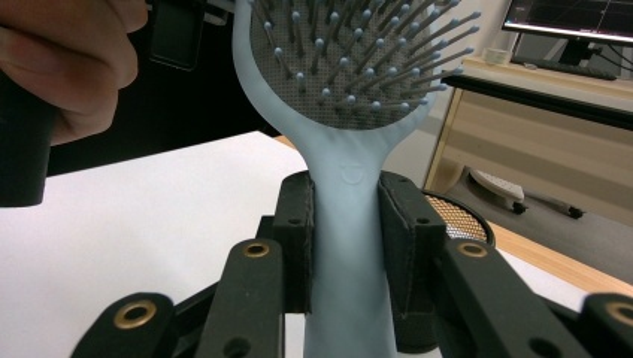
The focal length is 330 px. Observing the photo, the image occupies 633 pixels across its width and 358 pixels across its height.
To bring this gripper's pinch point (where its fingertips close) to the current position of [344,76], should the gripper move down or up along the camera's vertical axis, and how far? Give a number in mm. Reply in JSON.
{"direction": "up", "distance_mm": 36}

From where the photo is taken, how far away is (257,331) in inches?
1.90

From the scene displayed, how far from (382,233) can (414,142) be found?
1.47 m

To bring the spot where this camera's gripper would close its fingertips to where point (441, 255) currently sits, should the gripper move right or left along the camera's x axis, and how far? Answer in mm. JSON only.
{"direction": "right", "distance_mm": 19}

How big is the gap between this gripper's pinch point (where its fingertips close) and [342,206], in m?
0.02

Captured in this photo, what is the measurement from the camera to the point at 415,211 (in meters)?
0.08

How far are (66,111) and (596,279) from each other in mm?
520

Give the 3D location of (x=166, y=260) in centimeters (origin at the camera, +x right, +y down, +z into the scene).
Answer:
(-13.7, 7.5, 29.6)

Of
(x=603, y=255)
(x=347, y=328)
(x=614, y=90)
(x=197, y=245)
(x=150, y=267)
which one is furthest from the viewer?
(x=603, y=255)

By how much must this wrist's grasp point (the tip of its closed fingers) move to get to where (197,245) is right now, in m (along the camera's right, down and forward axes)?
(-0.125, 0.059, 0.207)

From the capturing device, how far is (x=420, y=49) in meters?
0.10

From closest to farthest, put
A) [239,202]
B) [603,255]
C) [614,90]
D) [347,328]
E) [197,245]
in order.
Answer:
[347,328] → [197,245] → [239,202] → [614,90] → [603,255]

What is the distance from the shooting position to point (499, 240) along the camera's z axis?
42.3cm

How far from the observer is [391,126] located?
101 millimetres

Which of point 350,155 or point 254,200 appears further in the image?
point 254,200

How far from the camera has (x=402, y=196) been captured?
0.09 m

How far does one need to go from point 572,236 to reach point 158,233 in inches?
75.70

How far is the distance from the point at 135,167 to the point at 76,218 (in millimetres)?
119

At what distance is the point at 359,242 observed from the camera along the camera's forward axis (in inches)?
3.48

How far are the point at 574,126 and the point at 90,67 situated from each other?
55.26 inches

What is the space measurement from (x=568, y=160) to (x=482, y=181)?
2.237ft

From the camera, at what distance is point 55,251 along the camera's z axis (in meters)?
0.29

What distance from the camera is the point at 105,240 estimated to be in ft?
1.00

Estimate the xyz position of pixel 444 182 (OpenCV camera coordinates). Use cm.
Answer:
(67.7, 2.2, 171.0)

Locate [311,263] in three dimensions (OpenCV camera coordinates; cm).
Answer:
(-0.1, 2.1, 8.0)

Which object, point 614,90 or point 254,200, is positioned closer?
point 254,200

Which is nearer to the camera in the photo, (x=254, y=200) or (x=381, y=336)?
(x=381, y=336)
